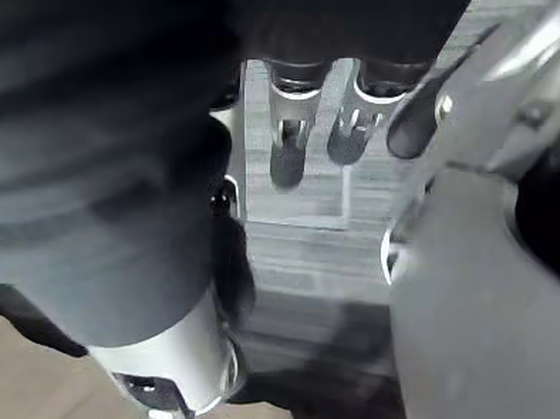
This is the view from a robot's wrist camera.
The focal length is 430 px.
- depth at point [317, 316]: 27.4 inches.
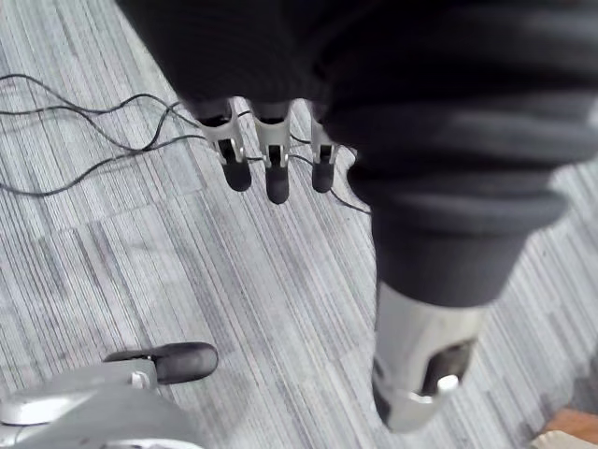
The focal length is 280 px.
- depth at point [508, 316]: 30.3 inches.
